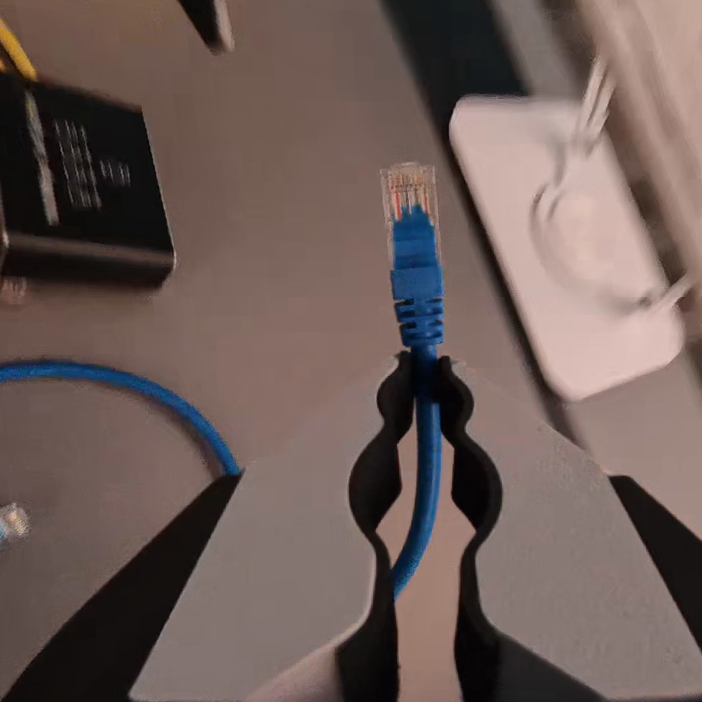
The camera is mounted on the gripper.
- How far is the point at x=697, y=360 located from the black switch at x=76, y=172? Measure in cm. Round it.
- about 180 cm
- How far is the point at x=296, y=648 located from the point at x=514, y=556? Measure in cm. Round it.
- about 3 cm
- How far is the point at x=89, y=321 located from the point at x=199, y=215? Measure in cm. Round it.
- about 8 cm
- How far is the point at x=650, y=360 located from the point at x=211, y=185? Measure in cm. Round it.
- about 34 cm
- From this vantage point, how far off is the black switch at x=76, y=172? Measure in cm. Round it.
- about 27 cm
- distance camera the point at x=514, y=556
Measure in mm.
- about 77 mm
